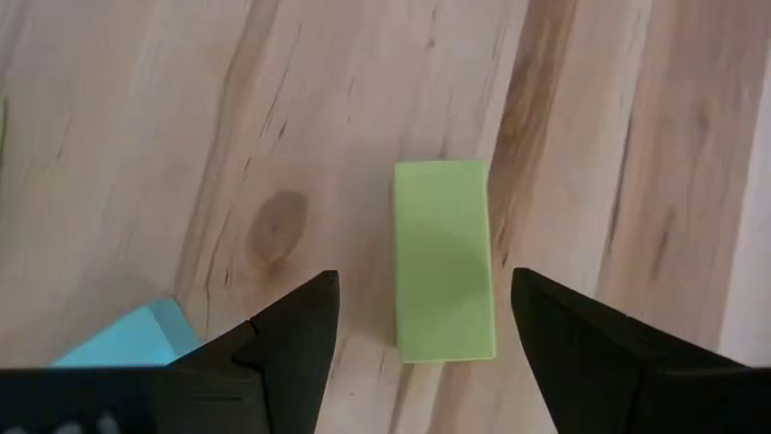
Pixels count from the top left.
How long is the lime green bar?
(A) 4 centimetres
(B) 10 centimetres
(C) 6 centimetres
C
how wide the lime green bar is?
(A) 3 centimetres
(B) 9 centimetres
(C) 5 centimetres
A
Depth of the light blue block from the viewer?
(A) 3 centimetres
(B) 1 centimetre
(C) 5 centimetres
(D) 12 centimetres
D
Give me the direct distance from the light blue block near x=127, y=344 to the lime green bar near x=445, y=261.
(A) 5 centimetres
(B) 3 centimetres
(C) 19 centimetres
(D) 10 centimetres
D
